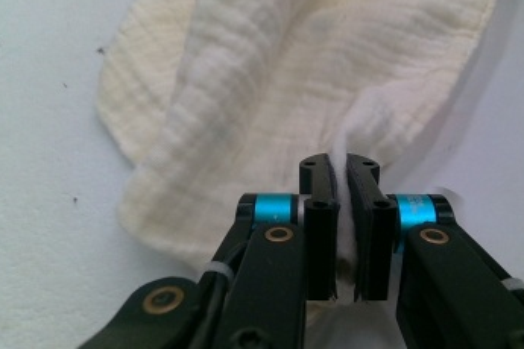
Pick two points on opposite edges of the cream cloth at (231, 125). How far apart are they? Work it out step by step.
Actual size ≈ 13.5 cm
Edge pixels: (107, 125), (424, 125)
Size in the image = 424 - 107 = 317 px
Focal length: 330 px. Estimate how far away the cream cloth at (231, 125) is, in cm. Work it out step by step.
Distance from the camera = focal length · actual size / size in the image = 330 · 13.5 / 317 = 14.1 cm
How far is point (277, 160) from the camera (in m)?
0.124
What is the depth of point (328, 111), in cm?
14.1
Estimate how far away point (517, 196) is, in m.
0.132
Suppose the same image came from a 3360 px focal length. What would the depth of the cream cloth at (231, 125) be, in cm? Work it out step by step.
Distance from the camera = focal length · actual size / size in the image = 3360 · 13.5 / 317 = 143.1 cm
